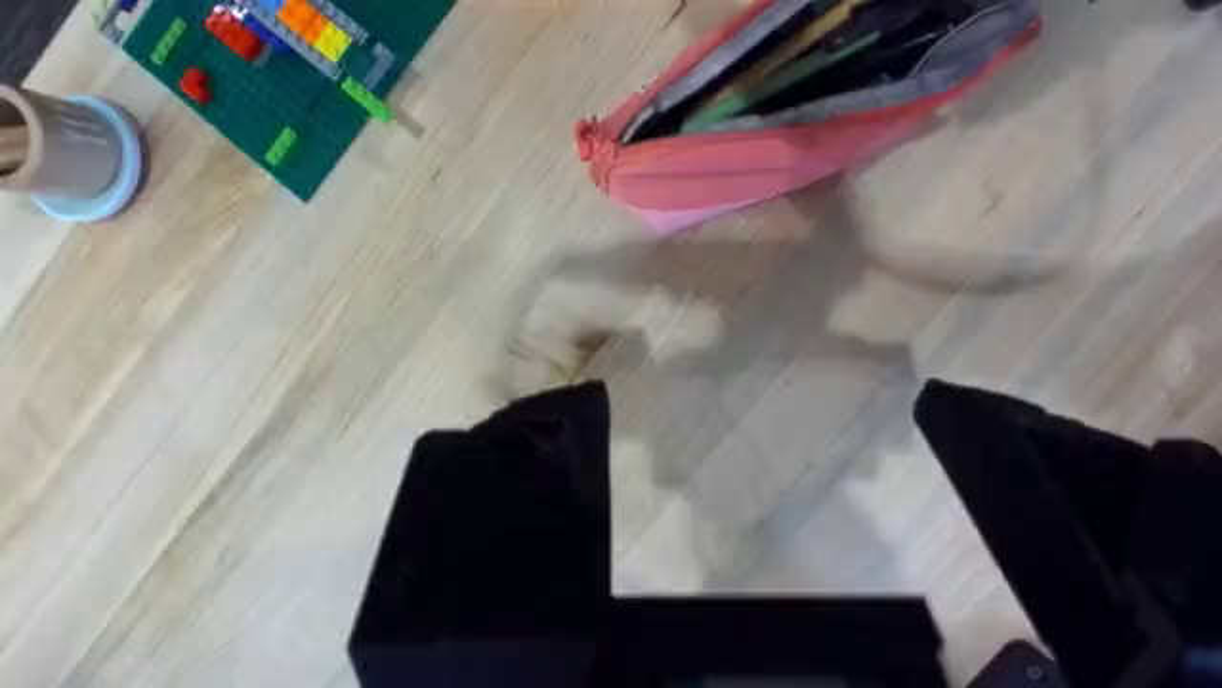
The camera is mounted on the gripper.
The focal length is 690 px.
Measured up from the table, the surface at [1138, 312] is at 0.0 in.
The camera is 16.3 in above the table.
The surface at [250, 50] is 0.8 in above the table.
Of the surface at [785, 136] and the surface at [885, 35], the surface at [885, 35] is lower.
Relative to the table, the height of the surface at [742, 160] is 2.8 in.
